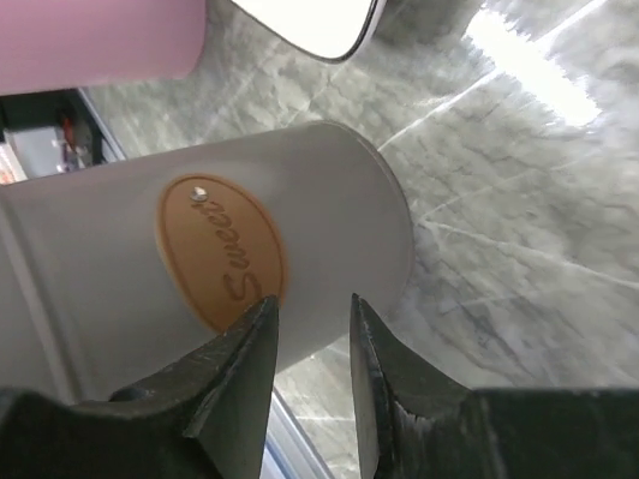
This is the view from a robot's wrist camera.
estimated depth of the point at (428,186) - 7.5 in
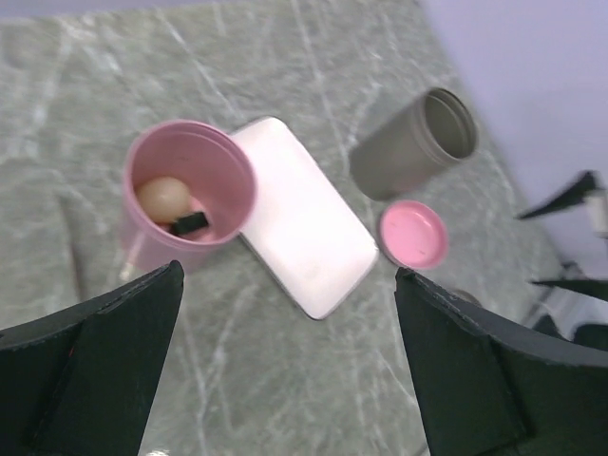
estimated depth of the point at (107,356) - 3.7 in
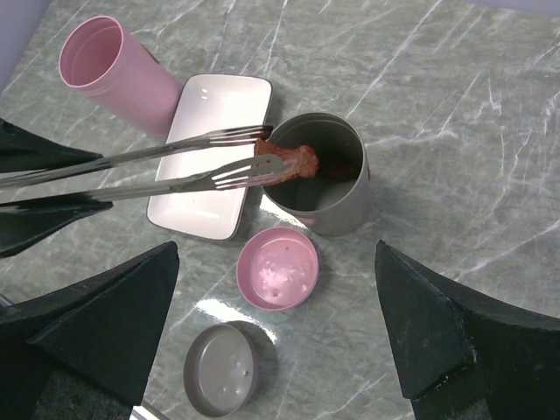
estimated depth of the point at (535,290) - 15.3 in
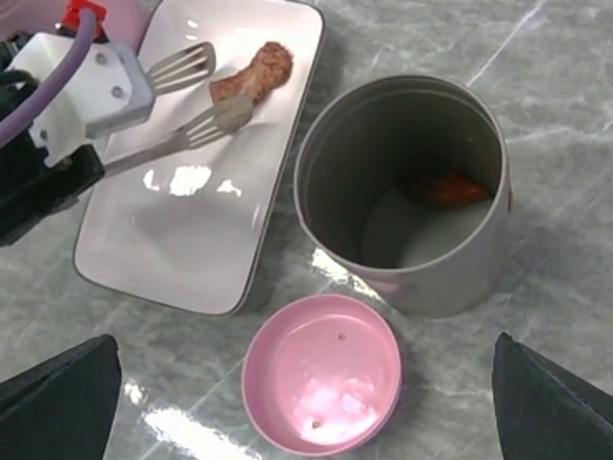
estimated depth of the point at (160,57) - 21.4 in
